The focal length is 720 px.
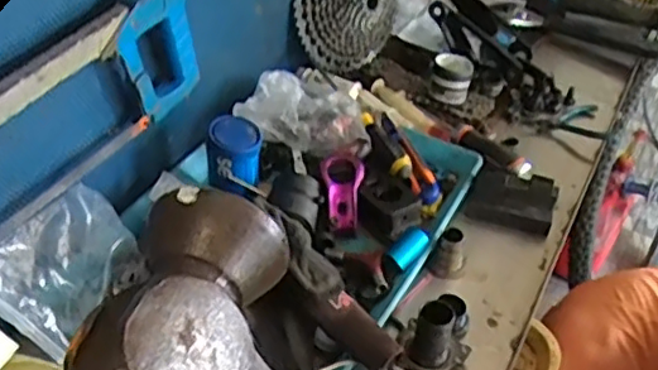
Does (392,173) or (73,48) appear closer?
(73,48)

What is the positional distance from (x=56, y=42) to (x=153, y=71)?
147 millimetres

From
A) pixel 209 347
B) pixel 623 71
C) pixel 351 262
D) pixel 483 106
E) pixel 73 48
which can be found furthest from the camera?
pixel 623 71

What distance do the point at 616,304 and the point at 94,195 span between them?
1.940ft

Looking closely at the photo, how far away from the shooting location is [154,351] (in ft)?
0.544

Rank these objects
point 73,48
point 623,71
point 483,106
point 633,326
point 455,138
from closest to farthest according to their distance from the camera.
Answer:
1. point 73,48
2. point 633,326
3. point 455,138
4. point 483,106
5. point 623,71

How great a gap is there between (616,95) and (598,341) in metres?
0.408

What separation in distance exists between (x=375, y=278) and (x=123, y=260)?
0.809 ft

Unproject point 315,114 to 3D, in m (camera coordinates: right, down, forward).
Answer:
(-0.016, -0.080, 0.835)

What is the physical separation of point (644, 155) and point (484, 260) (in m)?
1.280

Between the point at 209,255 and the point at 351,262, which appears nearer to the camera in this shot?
the point at 209,255

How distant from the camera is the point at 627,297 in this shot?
830 millimetres

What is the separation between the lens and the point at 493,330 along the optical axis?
27.77 inches

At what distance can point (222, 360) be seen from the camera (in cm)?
18.0

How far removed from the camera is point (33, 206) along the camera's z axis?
2.075 ft

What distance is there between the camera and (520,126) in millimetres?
982

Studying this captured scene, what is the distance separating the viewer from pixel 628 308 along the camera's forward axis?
0.826 metres

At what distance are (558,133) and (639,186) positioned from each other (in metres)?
0.861

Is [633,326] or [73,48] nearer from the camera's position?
[73,48]

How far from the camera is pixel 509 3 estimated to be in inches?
47.19

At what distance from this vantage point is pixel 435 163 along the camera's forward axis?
2.918 feet

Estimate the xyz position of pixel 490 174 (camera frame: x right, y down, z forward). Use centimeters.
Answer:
(18.7, -1.1, 83.0)

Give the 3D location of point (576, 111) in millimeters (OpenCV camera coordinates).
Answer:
(345, -101, 1010)
